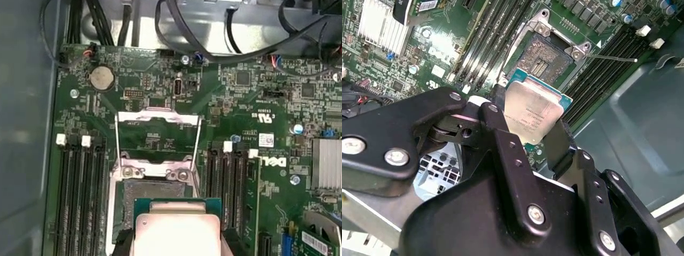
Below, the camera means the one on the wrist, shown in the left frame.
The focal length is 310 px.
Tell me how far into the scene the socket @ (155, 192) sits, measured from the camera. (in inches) About 10.1 inches.
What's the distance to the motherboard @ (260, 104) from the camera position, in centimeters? About 26.8 centimeters.
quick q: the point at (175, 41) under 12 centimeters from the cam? No.
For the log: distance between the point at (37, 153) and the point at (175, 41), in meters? About 0.155 meters.
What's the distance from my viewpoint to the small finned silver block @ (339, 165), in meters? About 0.256 meters.
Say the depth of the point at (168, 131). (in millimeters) About 263 millimeters.
